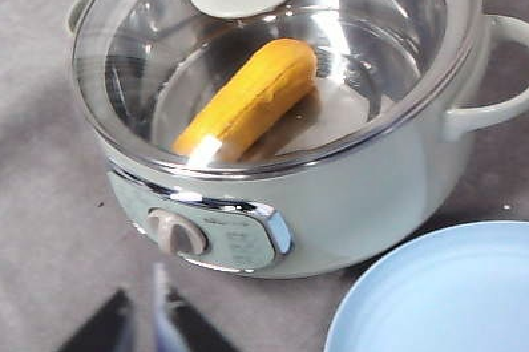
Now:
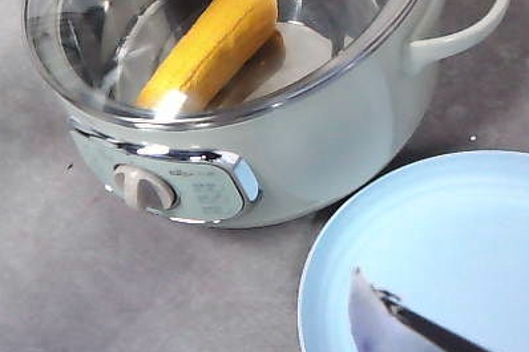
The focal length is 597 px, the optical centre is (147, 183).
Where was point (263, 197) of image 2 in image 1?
[295, 250]
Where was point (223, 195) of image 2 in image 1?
[256, 246]
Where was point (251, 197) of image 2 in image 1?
[283, 249]
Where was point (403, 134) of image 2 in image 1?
[436, 198]
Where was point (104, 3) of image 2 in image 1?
[147, 48]
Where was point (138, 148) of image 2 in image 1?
[172, 192]
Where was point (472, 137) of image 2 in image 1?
[506, 206]
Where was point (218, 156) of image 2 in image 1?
[253, 207]
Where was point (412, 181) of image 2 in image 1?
[444, 245]
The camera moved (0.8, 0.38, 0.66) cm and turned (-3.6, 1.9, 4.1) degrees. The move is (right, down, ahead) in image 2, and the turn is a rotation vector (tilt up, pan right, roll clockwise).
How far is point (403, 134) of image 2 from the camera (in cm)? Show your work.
Same point in image 1: (436, 198)
Lens distortion: small
Without the rotation = (436, 198) rotated by (3.6, -1.9, -4.1) degrees = (411, 141)
Disparity in x = 411 − 403 = 8 px, too small to triangulate
Depth ≈ 35.6 cm
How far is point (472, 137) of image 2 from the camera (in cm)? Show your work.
Same point in image 1: (506, 206)
Lens distortion: small
Without the rotation = (506, 206) rotated by (3.6, -1.9, -4.1) degrees = (479, 144)
Disparity in x = 479 − 472 = 7 px, too small to triangulate
Depth ≈ 38.7 cm
